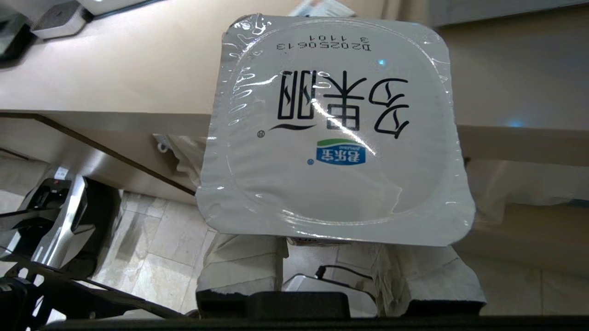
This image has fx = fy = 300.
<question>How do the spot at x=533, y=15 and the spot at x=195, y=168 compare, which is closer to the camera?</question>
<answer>The spot at x=533, y=15.</answer>
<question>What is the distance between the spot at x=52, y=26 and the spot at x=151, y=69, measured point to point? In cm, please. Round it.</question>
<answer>About 45 centimetres.</answer>
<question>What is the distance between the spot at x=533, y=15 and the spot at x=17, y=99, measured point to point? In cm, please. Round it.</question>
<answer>About 102 centimetres.</answer>
